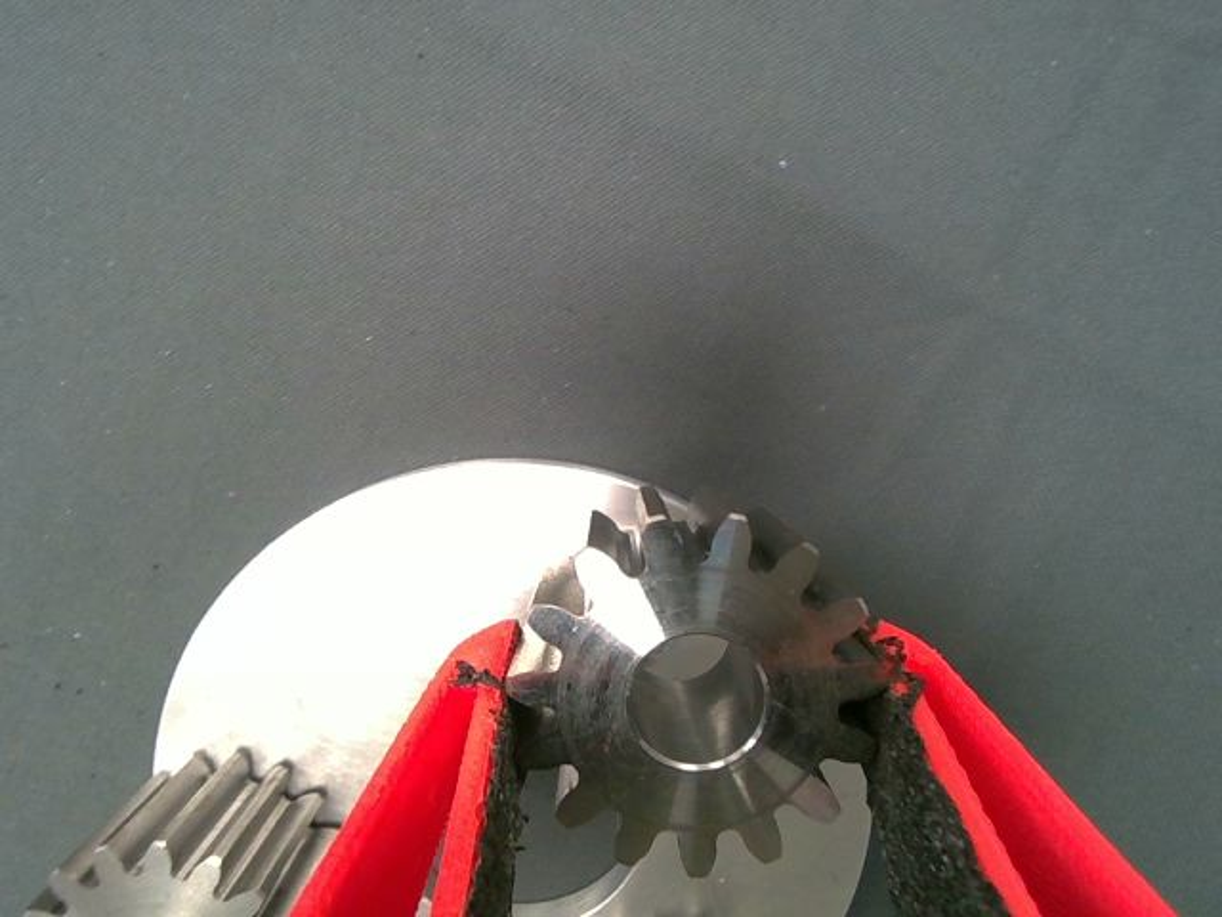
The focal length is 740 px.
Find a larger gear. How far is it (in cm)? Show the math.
Pixel: (655, 740)
Edges: (665, 830), (736, 514)
Size in pixels = sqrt((736 - 665)^2 + (830 - 514)^2) = 324 px
Physical size: about 3.6 cm
Depth = focal length * physical size / size in pixels = 740 * 3.6 / 324 = 8.2 cm
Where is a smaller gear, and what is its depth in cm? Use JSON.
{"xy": [210, 841], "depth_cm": 11.7}
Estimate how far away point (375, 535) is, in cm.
13.1
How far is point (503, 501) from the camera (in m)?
0.131
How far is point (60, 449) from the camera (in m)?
0.131
